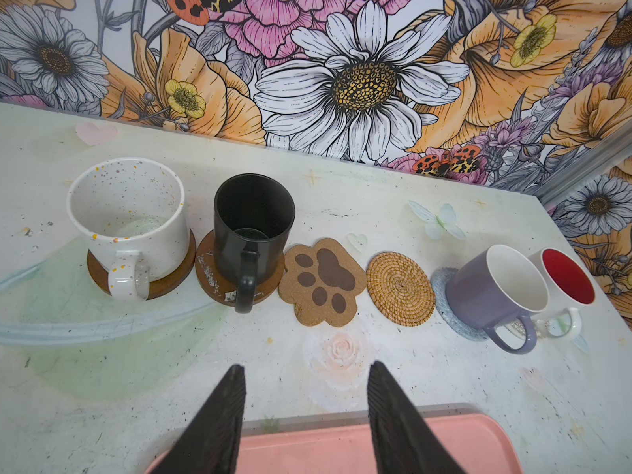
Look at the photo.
For this image, determine the depth of the paw-print coaster seen at (322, 283). I need it in centimeters. Leave out the unit.
=> 35.7
For the lavender cup seen at (488, 291) and the speckled white cup seen at (127, 213), how much farther from the camera is the first in centimeters? Leave out the unit.
=> 4.8
How far into the scene is the spot at pixel (387, 330), counting from the camera in centimeters? Leave out the unit.
=> 35.6
distance from camera to the grey-blue coaster seen at (441, 303) in centimeters? Leave out the unit.
=> 40.0
Depth check: is the red-inside cup seen at (567, 275) in front of the spot at pixel (61, 409) from the camera's point of view?
=> No
Find the depth of the rattan coaster seen at (399, 289). I need it in centimeters. Leave out the unit.
=> 39.2
I'm wondering how far the paw-print coaster seen at (322, 283) is from the spot at pixel (110, 311). I need it in centimeters. Leave out the unit.
=> 23.7
What's the distance from my viewpoint to the spot at pixel (138, 36) in centimeters? Leave out the unit.
=> 34.4
